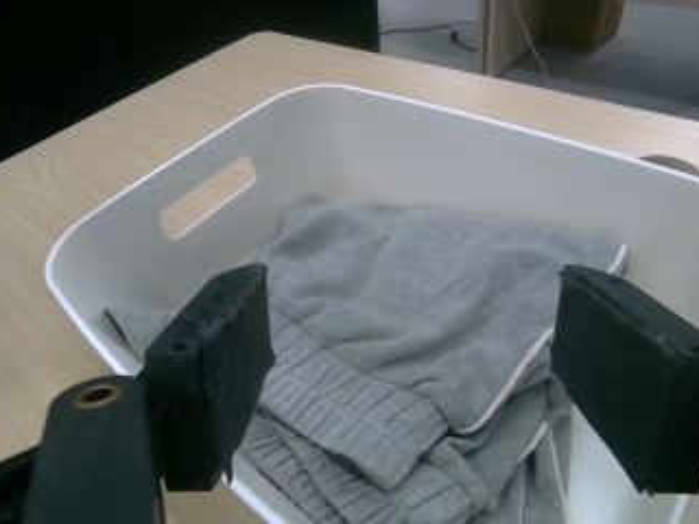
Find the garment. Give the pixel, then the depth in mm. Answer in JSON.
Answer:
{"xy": [420, 284], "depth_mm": 265}

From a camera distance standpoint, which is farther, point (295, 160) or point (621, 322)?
point (295, 160)

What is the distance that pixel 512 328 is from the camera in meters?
0.215

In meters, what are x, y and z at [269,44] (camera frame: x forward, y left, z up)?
(0.621, 0.103, 0.283)

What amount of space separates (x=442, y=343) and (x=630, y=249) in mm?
105

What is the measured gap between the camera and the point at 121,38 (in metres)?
0.899

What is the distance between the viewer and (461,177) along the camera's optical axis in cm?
28.0

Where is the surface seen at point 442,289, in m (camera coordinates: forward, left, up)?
(0.252, -0.050, -0.015)

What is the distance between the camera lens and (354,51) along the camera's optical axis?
0.567 m

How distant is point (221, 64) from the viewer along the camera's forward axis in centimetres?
59.7

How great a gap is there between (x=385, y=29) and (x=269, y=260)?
2.319 meters

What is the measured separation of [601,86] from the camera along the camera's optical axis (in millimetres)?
1715

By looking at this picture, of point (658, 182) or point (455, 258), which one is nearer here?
point (658, 182)

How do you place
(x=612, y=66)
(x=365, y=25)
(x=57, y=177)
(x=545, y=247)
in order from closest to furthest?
(x=545, y=247), (x=57, y=177), (x=365, y=25), (x=612, y=66)

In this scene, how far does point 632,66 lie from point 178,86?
1840 mm

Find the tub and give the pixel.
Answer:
(431, 103)

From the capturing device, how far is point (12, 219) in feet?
1.394

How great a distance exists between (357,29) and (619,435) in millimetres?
1574

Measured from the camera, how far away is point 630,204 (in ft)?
0.723
